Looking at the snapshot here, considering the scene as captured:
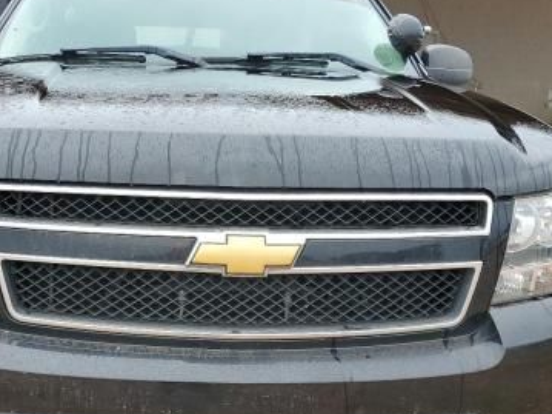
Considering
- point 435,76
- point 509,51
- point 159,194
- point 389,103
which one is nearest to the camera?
point 159,194

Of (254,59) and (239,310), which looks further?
(254,59)

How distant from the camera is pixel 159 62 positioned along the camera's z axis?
2.55 m

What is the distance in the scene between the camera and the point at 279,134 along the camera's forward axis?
1.71m

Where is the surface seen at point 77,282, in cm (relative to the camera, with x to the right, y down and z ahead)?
(-43, 16, 162)

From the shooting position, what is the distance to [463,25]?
18778 millimetres

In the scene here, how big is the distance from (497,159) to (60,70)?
4.41ft

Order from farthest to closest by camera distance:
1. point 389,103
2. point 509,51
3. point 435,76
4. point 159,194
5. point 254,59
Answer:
point 509,51, point 435,76, point 254,59, point 389,103, point 159,194

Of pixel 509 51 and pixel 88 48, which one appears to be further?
pixel 509 51

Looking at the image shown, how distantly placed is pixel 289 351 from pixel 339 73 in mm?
1246

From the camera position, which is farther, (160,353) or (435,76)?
(435,76)

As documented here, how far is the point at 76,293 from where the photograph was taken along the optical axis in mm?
1620

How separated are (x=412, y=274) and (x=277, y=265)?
33 cm

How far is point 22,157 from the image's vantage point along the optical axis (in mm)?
1604

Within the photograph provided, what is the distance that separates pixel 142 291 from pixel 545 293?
974 mm

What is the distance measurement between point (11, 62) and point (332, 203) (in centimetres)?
147

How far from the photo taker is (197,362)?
159 centimetres

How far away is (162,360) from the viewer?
5.19 ft

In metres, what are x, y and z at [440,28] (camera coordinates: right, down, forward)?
(3.93, -4.28, 18.80)

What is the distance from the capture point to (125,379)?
1547mm

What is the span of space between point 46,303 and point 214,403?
427mm

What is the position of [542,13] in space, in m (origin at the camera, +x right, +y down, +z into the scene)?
(6.26, -4.57, 18.69)

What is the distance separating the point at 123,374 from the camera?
1550 mm
